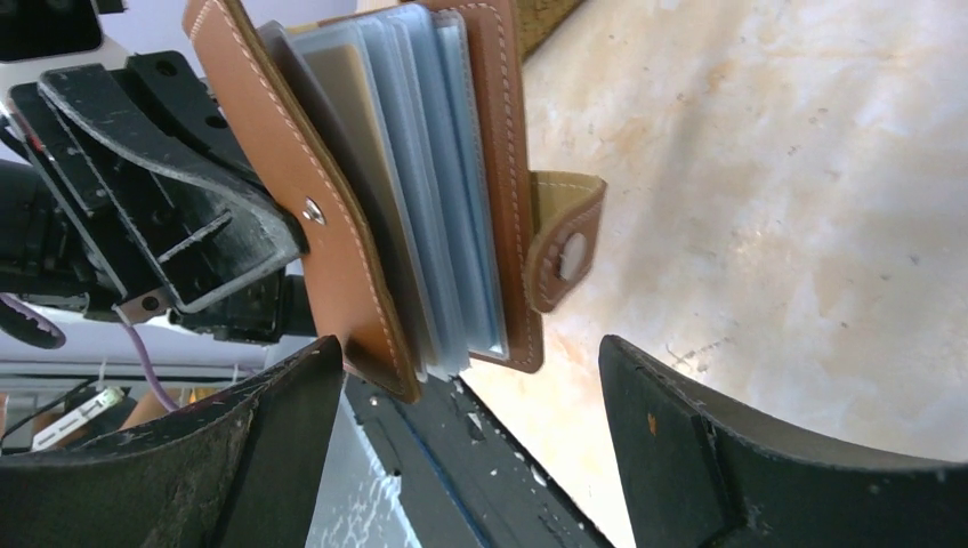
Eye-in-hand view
the card holder at pixel x=546, y=204 side relative to gripper (left/right)	right
the card holder at pixel x=546, y=204 distance from lens (centimetres)	12
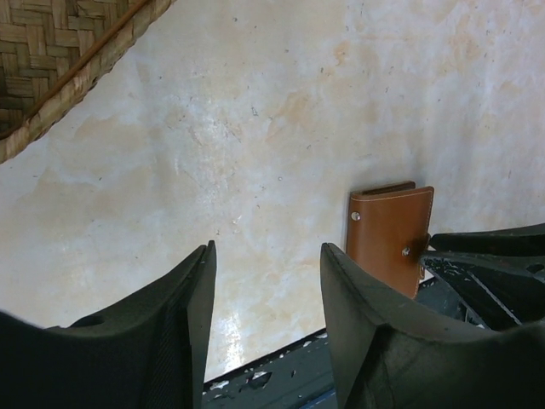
the brown card holder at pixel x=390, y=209 side relative to gripper (left/right)	right
the brown card holder distance from lens (centimetres)	28
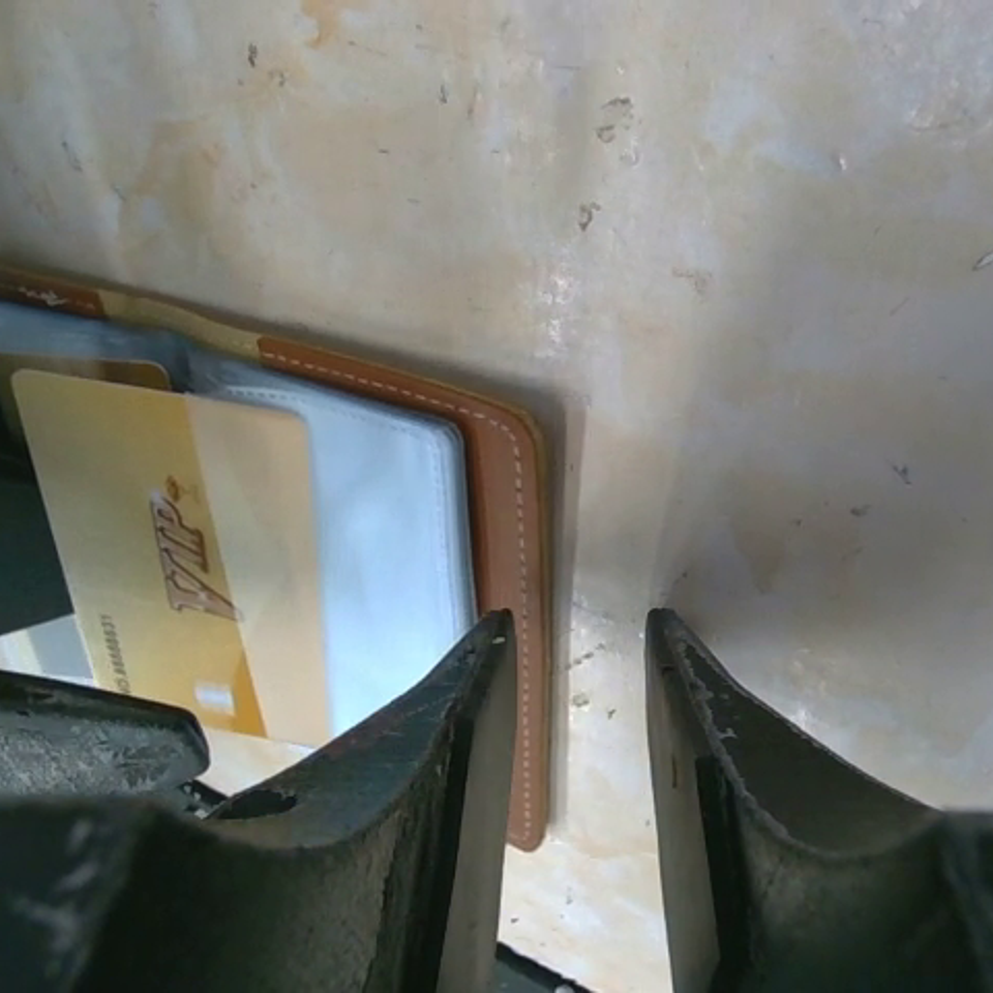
the gold credit card at pixel x=176, y=474 side relative to gripper (left/right)	left
the gold credit card at pixel x=176, y=474 distance from lens (centimetres)	17
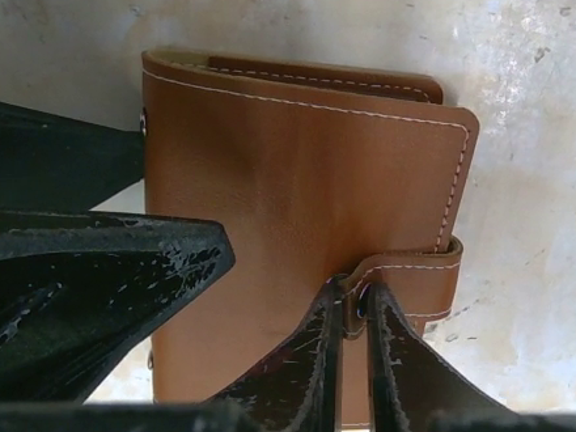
the brown card holder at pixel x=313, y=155 side relative to gripper (left/right)	left
the brown card holder distance from lens (centimetres)	13
